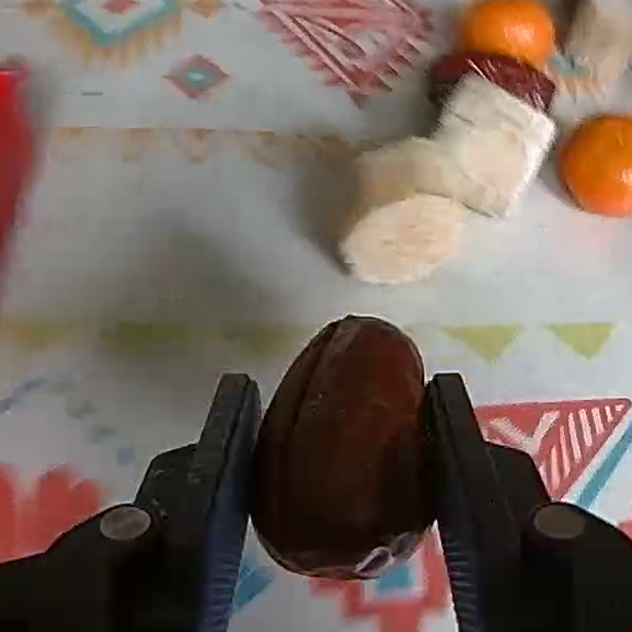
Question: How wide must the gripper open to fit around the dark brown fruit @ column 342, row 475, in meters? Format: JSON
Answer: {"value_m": 0.027}

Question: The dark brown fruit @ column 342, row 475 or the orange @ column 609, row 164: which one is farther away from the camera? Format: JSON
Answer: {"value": "orange"}

